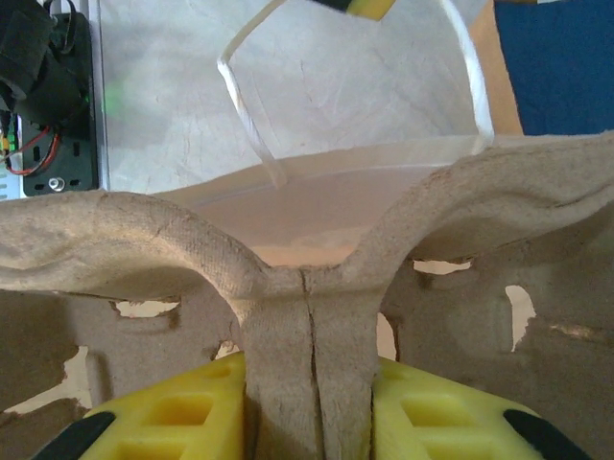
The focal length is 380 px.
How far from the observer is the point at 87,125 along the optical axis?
1.256 feet

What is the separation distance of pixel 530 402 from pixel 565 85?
373mm

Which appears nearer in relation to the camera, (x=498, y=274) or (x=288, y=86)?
(x=498, y=274)

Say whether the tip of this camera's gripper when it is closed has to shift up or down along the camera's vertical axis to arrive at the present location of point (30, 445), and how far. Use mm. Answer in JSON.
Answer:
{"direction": "down", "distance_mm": 22}

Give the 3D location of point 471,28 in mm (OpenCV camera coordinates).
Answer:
(182, -219, 402)

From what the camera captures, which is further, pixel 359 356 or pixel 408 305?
pixel 408 305

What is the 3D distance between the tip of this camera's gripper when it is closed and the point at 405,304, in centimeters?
3.5

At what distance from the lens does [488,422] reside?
0.197 feet

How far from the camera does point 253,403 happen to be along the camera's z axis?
0.067 metres

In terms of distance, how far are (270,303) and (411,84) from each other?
0.395 meters

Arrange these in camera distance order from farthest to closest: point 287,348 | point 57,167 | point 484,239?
point 57,167 > point 484,239 > point 287,348

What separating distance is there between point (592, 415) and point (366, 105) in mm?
346

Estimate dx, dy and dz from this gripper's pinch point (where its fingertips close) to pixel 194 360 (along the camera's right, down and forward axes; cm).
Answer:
(-3.1, 0.1, 1.1)

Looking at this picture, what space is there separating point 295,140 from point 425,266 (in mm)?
305

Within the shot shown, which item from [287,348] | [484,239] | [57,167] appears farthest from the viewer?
[57,167]

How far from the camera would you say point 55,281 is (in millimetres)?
76

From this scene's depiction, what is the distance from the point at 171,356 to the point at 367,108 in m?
0.352

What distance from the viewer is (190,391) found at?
0.071m

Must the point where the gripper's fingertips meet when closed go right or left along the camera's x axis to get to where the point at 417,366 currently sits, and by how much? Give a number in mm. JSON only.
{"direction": "right", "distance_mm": 32}

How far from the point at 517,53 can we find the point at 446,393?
1.340 feet

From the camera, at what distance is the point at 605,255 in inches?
4.03

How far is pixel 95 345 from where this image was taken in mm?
106

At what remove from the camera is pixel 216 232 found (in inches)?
2.57

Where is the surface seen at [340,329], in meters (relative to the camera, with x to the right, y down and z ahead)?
(0.007, 0.017, 0.067)

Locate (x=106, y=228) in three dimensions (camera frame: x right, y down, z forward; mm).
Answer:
(-34, 0, 65)

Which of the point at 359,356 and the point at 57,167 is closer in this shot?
the point at 359,356

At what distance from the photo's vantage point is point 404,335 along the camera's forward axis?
109 mm
